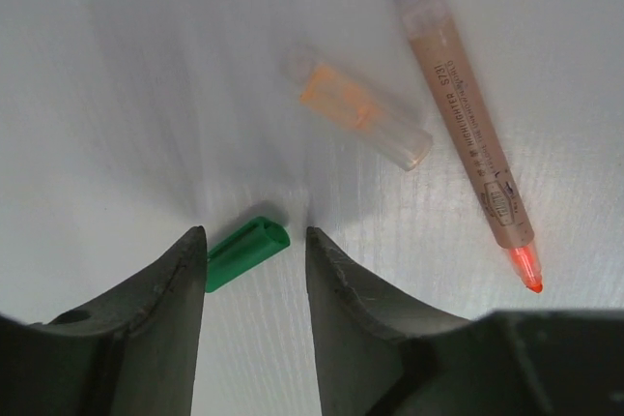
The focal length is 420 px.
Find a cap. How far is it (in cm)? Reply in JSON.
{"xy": [335, 96], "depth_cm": 11.8}
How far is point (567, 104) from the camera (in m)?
0.113
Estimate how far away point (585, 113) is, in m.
0.113
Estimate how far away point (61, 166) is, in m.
0.153
